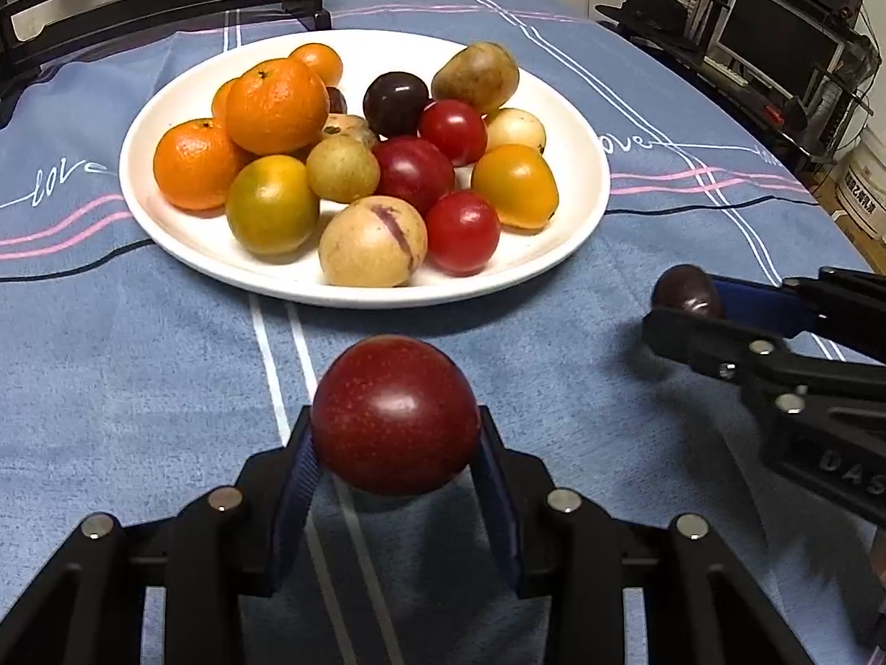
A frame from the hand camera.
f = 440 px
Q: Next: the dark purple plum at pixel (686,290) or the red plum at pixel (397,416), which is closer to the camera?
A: The red plum, it seems.
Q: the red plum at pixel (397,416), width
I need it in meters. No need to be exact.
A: Probably around 0.04 m.
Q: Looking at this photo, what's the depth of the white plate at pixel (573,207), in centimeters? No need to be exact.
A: 19 cm from the camera.
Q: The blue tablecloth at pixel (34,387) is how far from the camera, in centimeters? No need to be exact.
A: Estimated at 13 cm.
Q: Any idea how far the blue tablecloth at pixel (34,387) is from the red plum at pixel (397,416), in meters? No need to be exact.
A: roughly 0.15 m
